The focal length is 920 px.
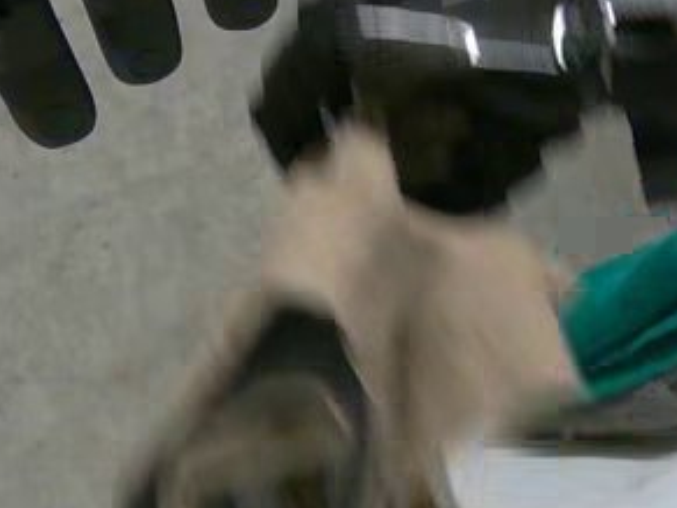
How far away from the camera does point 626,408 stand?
60.2 cm

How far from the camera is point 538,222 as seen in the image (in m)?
1.248

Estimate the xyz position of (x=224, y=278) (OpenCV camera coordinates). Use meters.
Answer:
(-0.104, 0.024, 0.865)

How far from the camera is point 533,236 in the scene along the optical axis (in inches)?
48.60

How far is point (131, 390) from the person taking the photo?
0.776 m

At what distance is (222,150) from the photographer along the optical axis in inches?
35.04

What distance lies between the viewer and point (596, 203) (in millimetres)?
1363

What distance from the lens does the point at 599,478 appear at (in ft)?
1.980

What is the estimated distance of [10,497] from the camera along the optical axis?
2.262 feet

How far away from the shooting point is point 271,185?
0.925m

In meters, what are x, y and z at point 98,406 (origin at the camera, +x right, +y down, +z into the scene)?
(-0.194, 0.125, 0.753)

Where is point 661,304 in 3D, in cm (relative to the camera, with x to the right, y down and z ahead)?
(20.5, 3.1, 56.4)

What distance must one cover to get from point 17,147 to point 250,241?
0.233 meters
